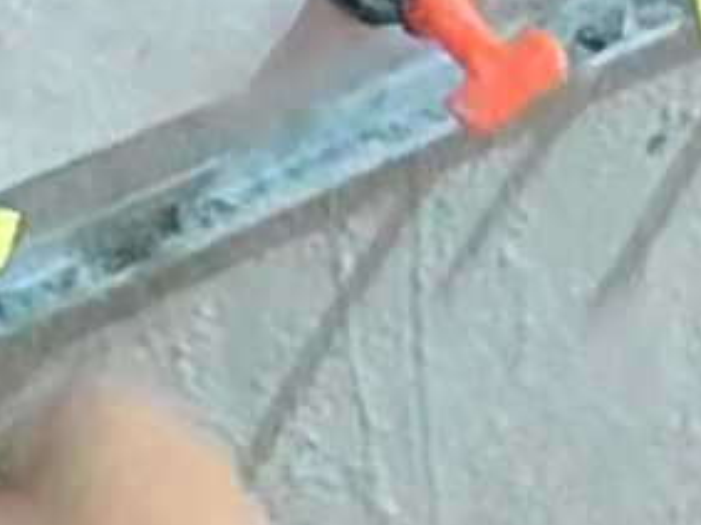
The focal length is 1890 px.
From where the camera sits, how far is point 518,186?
54.0cm

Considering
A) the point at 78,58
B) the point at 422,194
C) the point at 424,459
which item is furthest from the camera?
the point at 424,459

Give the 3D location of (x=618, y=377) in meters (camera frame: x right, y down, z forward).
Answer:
(0.089, 0.038, 0.623)

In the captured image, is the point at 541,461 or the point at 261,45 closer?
the point at 261,45

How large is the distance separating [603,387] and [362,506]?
0.090 metres

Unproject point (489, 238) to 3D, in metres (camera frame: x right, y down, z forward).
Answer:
(0.040, -0.007, 0.549)

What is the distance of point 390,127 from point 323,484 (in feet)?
0.486

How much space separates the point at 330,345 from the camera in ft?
1.795

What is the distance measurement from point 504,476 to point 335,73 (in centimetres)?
20.2

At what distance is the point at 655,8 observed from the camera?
1.636 feet

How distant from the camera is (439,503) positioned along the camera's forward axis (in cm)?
62.1

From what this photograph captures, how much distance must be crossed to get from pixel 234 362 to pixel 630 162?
0.429 ft

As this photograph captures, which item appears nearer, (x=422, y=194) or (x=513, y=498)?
(x=422, y=194)

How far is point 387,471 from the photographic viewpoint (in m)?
0.597

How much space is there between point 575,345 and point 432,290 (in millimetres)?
71

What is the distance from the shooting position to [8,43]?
40.0cm

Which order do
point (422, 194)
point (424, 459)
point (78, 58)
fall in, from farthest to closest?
point (424, 459) → point (422, 194) → point (78, 58)

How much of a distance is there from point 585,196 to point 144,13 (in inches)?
7.42

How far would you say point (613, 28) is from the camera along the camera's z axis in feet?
1.637

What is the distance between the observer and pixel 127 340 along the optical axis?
506 millimetres

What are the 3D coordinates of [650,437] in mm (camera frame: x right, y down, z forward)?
(104, 61, 651)

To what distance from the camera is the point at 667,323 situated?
61.6cm
